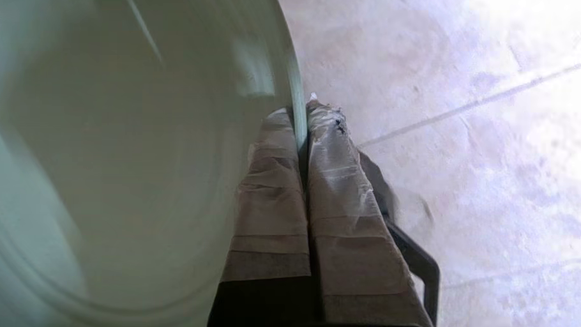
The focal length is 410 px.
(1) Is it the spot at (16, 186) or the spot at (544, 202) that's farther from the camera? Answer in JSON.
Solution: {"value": "spot at (544, 202)"}
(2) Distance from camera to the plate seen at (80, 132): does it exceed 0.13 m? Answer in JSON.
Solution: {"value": true}
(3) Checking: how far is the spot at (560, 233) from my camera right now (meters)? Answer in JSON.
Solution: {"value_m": 0.710}
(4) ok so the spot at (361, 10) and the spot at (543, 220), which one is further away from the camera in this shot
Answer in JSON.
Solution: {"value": "spot at (543, 220)"}
